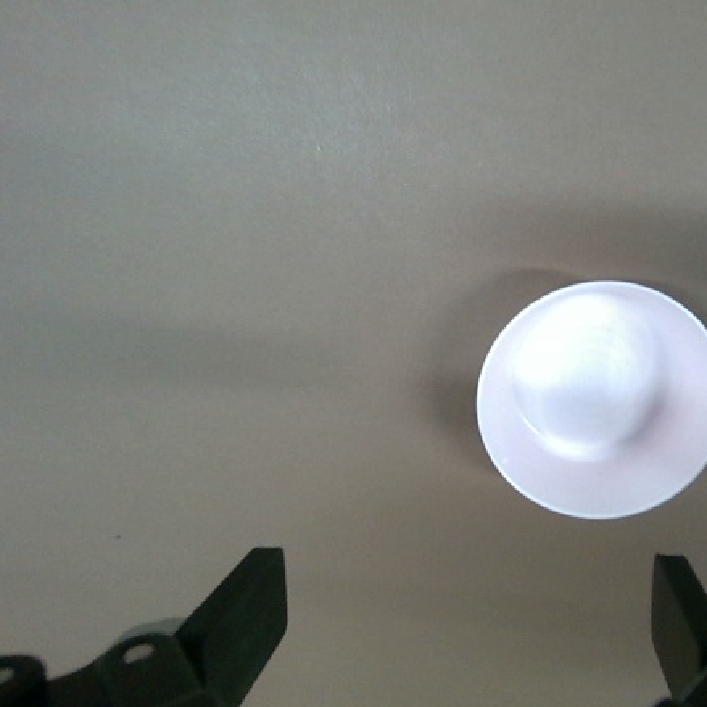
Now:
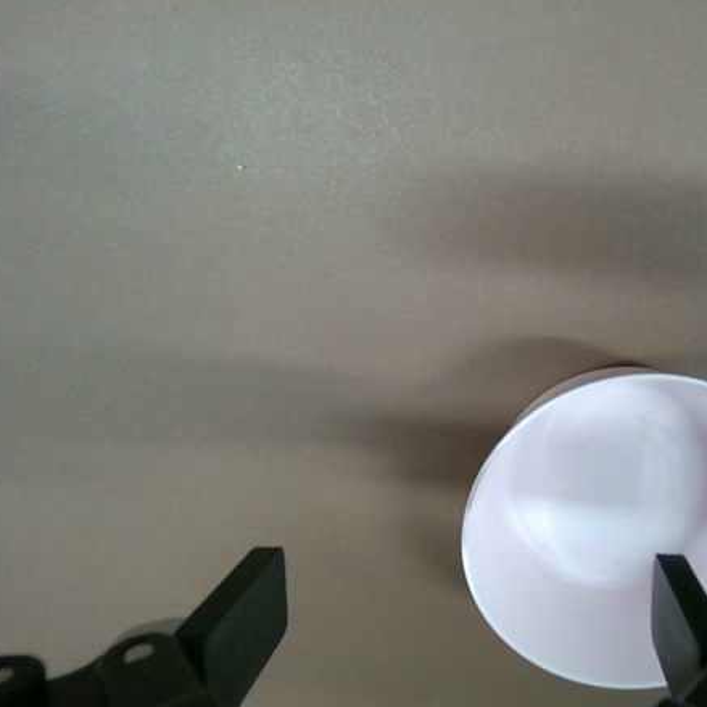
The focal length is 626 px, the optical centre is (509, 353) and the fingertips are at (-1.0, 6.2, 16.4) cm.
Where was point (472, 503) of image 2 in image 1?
[480, 393]
